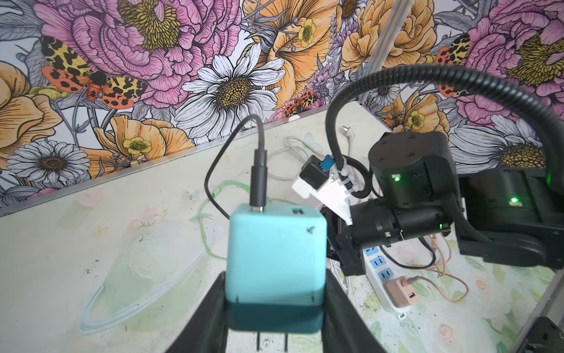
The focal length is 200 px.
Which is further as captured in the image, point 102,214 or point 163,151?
point 163,151

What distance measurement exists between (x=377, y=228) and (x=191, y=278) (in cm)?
36.0

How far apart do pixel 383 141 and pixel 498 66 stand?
56.2 centimetres

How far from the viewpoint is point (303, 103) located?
0.742 metres

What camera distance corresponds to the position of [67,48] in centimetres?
34.2

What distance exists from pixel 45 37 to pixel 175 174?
320 mm

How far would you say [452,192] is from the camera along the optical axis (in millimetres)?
195

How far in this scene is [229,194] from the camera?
51.6 centimetres

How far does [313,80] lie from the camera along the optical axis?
2.247 feet

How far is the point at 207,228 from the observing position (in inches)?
18.13

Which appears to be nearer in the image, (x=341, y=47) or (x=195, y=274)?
(x=195, y=274)

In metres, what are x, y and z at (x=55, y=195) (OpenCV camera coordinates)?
(-0.537, 0.060, 0.483)

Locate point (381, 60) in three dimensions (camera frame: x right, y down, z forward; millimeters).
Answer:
(404, -385, 747)

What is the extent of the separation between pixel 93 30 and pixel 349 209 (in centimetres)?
50.8

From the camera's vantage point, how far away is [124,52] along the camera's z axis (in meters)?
0.384

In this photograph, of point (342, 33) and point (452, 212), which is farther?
point (342, 33)

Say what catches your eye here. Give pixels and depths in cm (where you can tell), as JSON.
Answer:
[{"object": "pink charger", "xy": [400, 294], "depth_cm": 35.6}, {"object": "black cable", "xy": [259, 162]}, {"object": "cyan charger block", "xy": [276, 256], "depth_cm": 7.9}]

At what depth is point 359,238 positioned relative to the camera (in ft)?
0.853
